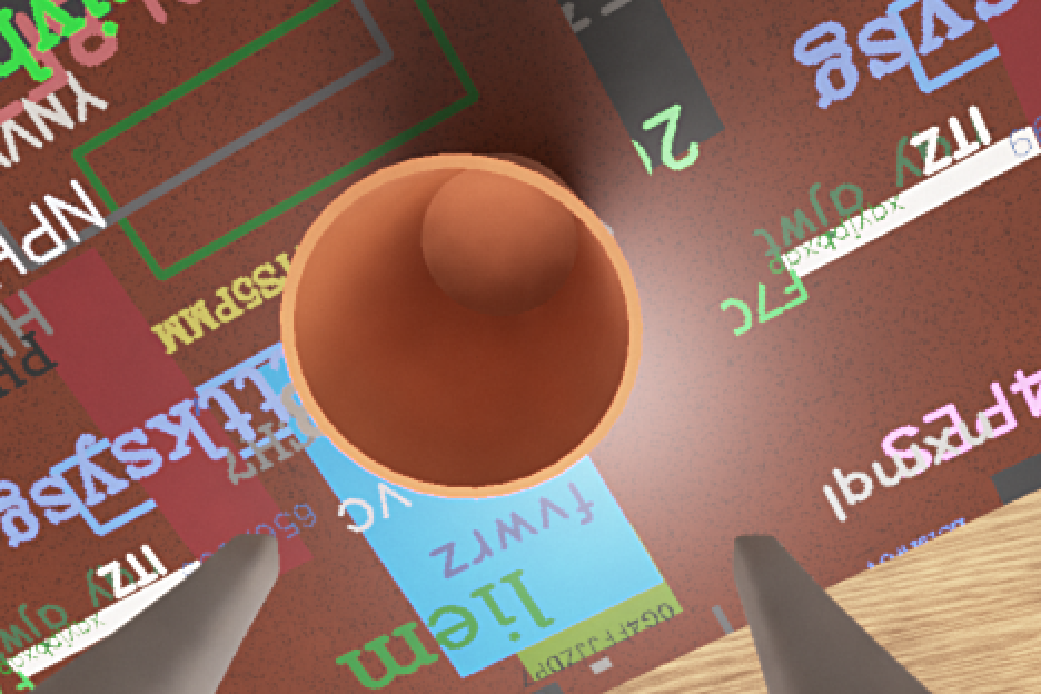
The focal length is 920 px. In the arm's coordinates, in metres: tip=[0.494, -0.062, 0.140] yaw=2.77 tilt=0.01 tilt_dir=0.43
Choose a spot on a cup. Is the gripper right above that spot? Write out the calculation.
Cup: at (461, 325)
Where the gripper would land: (548, 267)
Offset right in the image ≈ -0.028 m
Offset up in the image ≈ -0.016 m
Image right, in the arm's axes = (cos(yaw), sin(yaw)) = (cos(2.77), sin(2.77)) = (-0.932, 0.363)
Image up, in the arm's axes = (-sin(yaw), cos(yaw)) = (-0.363, -0.932)
Move = offset right × image right + offset up × image up = -0.028 × (-0.932, 0.363) + (-0.016) × (-0.363, -0.932) = (0.032, 0.005) m
Target = tip + move = (0.494, -0.062) + (0.032, 0.005) = (0.526, -0.057) m
Distance to move = √(0.032² + 0.005²) = 0.032 m
Lined up (within 0.02 m)? 0.032 ≥ 0.02, so no
